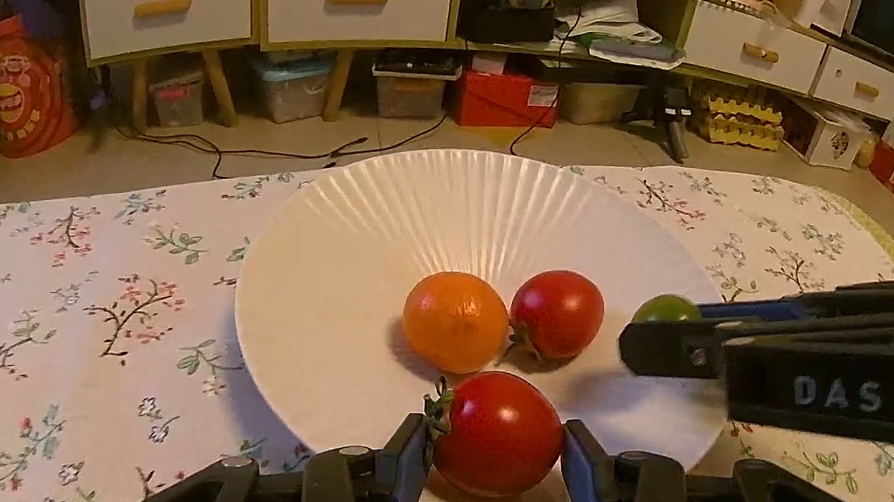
Question: The big round red tomato near (x=556, y=311) and the white plate near (x=327, y=278): distance? A rough figure will do. Reply in plain English.
Answer: Somewhere around 4 in.

Question: Confirm or deny: the big round red tomato near (x=556, y=311) is wider than 0.9 in. True or false?
Answer: True

Question: Estimate depth: the white plate. A rough figure will do. Reply in plain English.
Answer: 9 in or so.

